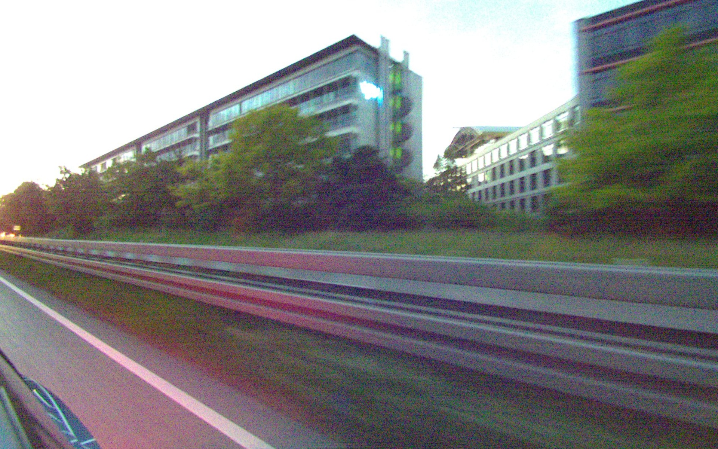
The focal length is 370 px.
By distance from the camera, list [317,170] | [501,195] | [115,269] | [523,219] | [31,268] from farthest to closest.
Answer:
[501,195]
[317,170]
[523,219]
[31,268]
[115,269]

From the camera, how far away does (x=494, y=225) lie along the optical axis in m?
27.4

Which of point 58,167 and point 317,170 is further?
point 58,167

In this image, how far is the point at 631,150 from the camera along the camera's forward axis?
1545cm

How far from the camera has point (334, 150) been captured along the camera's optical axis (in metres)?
35.0

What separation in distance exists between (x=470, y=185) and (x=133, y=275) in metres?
68.1

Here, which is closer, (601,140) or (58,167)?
(601,140)

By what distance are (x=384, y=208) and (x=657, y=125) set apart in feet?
58.4

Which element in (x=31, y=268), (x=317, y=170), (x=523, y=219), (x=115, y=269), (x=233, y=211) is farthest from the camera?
(x=233, y=211)

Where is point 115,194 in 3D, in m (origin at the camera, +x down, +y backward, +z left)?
(-4.95, -65.77, 41.90)

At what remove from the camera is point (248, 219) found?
130 feet

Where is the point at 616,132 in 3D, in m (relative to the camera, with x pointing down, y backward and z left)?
(-3.97, -16.83, -11.85)

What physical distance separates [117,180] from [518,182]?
221ft

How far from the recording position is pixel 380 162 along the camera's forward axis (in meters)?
30.3

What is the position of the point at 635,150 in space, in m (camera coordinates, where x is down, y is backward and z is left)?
(-2.96, -15.62, -11.81)

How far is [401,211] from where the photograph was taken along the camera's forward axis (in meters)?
29.6

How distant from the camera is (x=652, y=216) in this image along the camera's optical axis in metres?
19.2

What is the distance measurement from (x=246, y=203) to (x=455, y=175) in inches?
1600

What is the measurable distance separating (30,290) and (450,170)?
218 feet

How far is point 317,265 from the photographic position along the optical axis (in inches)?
710

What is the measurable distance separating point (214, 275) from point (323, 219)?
71.4 feet

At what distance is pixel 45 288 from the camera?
31.0 feet

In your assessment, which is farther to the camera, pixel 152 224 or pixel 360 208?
pixel 152 224
